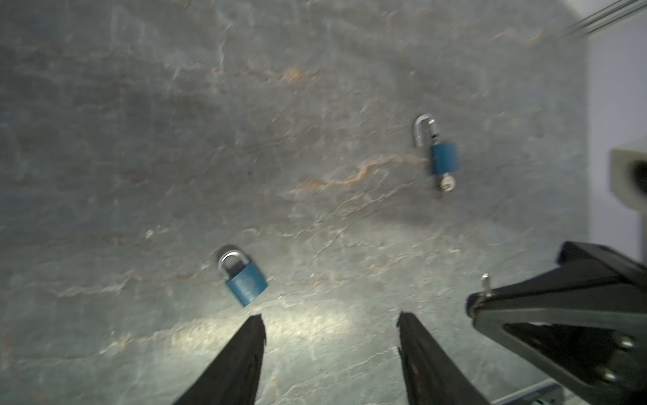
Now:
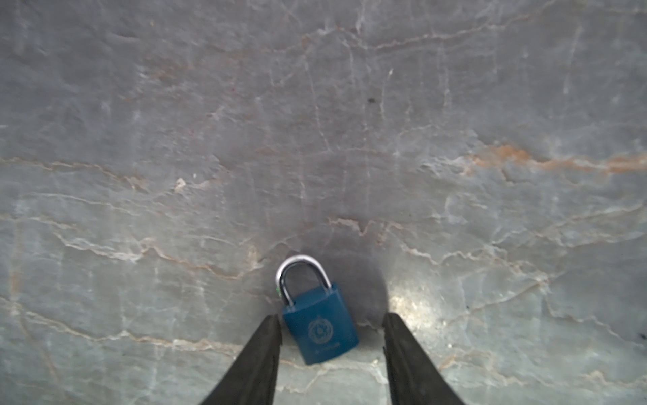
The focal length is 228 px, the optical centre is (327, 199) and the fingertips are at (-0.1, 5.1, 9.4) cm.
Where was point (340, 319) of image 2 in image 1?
[257, 275]
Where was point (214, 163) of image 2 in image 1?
[170, 217]
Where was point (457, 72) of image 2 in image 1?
[283, 157]
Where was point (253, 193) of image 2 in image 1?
[196, 227]
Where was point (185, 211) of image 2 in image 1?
[154, 248]
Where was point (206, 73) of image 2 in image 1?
[160, 173]
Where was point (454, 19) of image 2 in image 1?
[277, 137]
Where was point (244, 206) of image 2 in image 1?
[191, 236]
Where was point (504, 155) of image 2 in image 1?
[310, 185]
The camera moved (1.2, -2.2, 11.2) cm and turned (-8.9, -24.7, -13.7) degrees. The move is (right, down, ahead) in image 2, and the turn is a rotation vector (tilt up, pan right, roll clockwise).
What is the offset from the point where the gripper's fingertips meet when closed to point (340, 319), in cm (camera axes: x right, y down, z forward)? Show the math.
Same point in image 1: (257, 275)
Lens distortion: small
Without the rotation = (257, 275) rotated by (8.9, 24.7, 13.7) degrees = (347, 229)
Shift in y = 229 - 319 = -90 px
Pixels from centre = 229 - 199 = 30 px
Depth = (focal length * move down - pixels from centre * move ahead) / shift = (228 * (-2.2) - 30 * 11.2) / (-90) = (-501.6 - 336) / (-90) = -837.6 / (-90) = 9.3 cm
Right of the camera: about 0.5 cm
Down from the camera: about 4.6 cm
From the fingertips = (right, down, depth) - fingertips = (0.5, 4.6, 9.3) - (-0.1, 5.1, 9.4) = (0.6, -0.5, -0.1) cm
Between the fingers? yes
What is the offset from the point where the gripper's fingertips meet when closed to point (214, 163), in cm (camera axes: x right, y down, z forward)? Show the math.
Same point in image 1: (170, 217)
Lens distortion: small
Without the rotation = (170, 217) rotated by (8.9, 24.7, 13.7) degrees = (290, 160)
Shift in x = 290 - 214 = 76 px
Pixels from centre = 290 - 327 = -37 px
Depth = (focal length * move right - pixels from centre * move ahead) / shift = (228 * 1.2 - (-37) * 11.2) / 76 = (273.6 - (-414.4)) / 76 = 688 / 76 = 9.1 cm
Right of the camera = (x - centre x) * depth / focal length = (214 - 327) * 9.1 / 228 = -4.5 cm
Down from the camera = (y - centre y) * depth / focal length = (163 - 199) * 9.1 / 228 = -1.4 cm
From the fingertips = (right, down, depth) - fingertips = (-4.5, -1.4, 9.1) - (-0.1, 5.1, 9.4) = (-4.4, -6.5, -0.3) cm
Between the fingers? no
